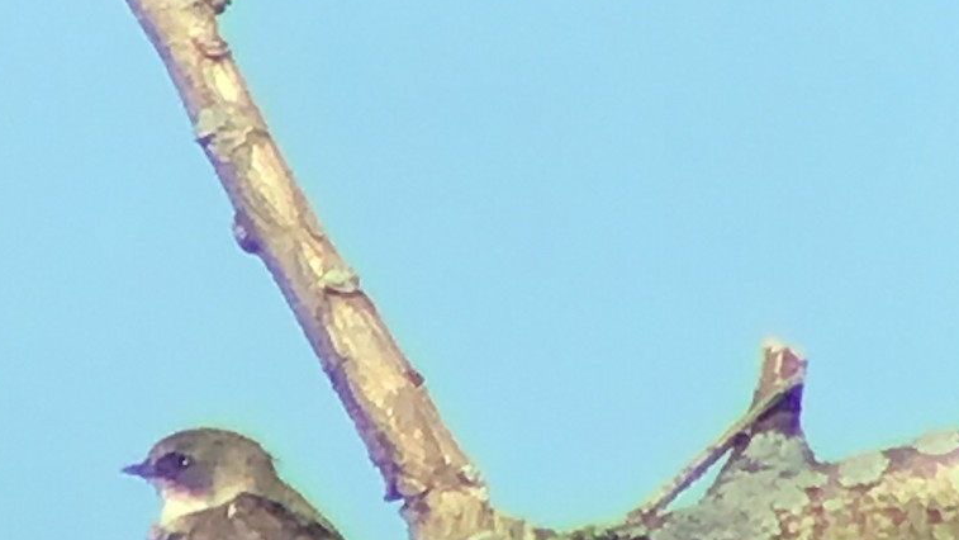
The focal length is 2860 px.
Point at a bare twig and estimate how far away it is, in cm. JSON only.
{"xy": [765, 399], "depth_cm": 69.5}
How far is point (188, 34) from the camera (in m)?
0.917
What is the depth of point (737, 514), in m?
0.675
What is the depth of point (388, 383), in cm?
85.6
